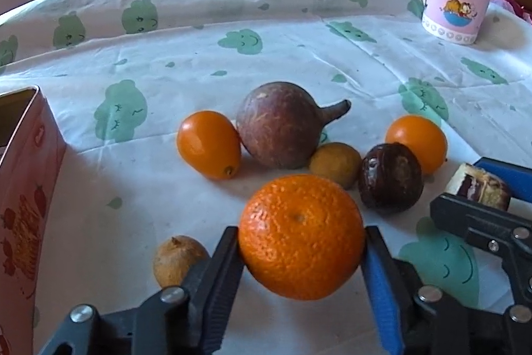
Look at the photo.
Q1. 1.8 cm wide hole, the big orange at column 300, row 226 pass or not
(yes/no)
A1. no

Q2. how far away is the pink cartoon cup at column 454, row 0 from the big orange at column 300, row 226
Use cm. Round it.
A2. approximately 38 cm

Q3. In terms of distance to the camera, which is greater: the big orange at column 300, row 226 or the pink cartoon cup at column 454, row 0?
A3. the pink cartoon cup

